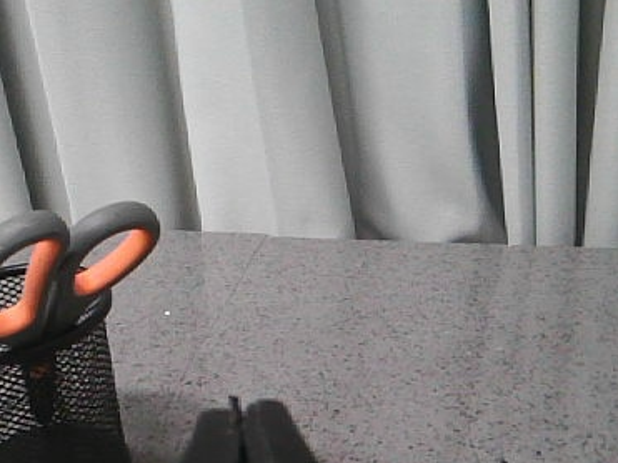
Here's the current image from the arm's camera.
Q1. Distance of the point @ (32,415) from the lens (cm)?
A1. Approximately 33 centimetres.

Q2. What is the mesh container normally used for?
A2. It is normally used for holding pens and other desk supplies.

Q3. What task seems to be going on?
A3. It isn't clear, but the gripper may be about to pick something up or put something down on the speckled surface.

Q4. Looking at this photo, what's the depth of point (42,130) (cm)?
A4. Around 70 centimetres.

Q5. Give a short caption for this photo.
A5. Scissors in a black mesh holder

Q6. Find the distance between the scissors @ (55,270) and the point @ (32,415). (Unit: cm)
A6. Estimated: 8 centimetres.

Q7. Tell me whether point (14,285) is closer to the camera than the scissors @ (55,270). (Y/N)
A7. N

